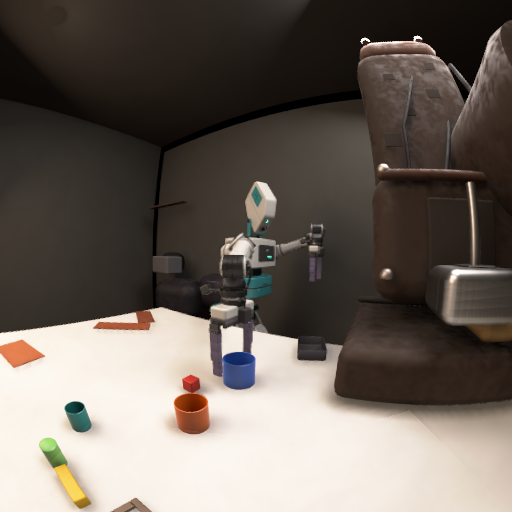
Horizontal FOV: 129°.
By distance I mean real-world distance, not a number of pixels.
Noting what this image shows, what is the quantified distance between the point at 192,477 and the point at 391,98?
1264 mm

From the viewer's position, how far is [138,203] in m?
2.515

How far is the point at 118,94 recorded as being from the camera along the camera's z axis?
1.452 m

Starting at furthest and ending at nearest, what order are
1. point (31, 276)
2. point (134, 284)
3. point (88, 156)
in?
point (134, 284) > point (88, 156) > point (31, 276)

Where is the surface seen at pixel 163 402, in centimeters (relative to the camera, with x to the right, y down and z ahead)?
(-22.1, 35.0, 43.5)

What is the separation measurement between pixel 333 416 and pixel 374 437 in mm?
112

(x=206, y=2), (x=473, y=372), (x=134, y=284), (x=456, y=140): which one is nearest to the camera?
(x=473, y=372)

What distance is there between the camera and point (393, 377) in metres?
0.385

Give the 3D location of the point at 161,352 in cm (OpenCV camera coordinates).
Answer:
(-33.7, 34.4, 71.5)

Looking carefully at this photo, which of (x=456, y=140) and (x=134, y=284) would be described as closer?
(x=456, y=140)

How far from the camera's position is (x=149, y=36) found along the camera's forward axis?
2.920 ft

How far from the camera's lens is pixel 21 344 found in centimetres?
47.5

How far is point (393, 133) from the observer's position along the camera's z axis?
0.668 m

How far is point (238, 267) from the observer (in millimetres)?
535

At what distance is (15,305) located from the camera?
3.997 feet

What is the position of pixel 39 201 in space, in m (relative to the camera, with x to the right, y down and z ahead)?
(-2.072, -0.522, 1.433)

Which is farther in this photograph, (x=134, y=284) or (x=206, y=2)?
(x=134, y=284)

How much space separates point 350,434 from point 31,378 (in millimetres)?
820

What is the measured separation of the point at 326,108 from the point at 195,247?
5.918ft

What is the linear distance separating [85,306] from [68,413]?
2.235 metres

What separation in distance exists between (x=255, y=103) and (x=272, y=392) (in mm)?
2258

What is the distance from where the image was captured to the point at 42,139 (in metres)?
1.326

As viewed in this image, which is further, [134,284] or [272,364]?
[134,284]
